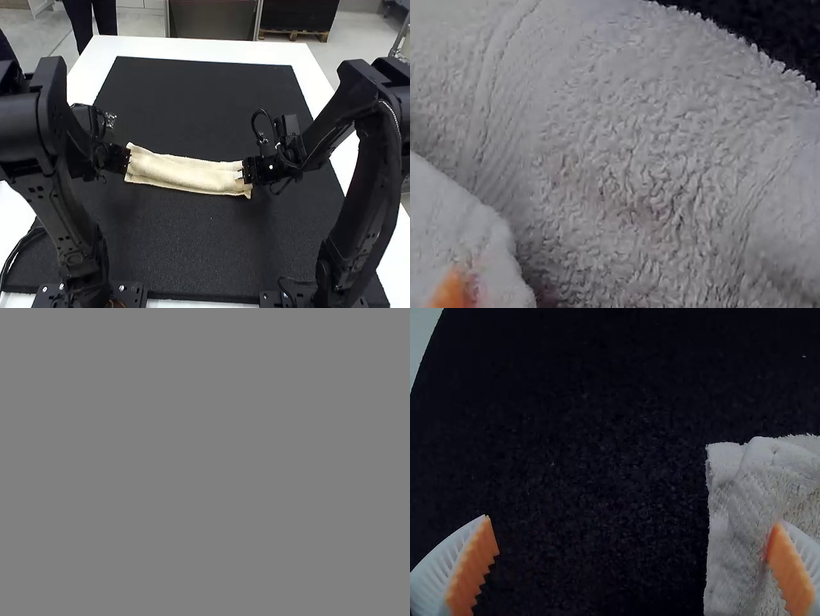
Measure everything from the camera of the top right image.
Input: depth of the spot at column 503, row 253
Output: I'd estimate 0.123 metres.
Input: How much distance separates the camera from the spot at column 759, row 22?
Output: About 0.136 metres.
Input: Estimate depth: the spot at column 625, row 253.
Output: Depth: 0.118 metres.
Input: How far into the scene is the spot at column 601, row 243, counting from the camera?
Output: Somewhere near 0.121 metres.
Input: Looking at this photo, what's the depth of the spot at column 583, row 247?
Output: Looks like 0.123 metres.
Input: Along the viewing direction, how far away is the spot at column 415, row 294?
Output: About 0.114 metres from the camera.
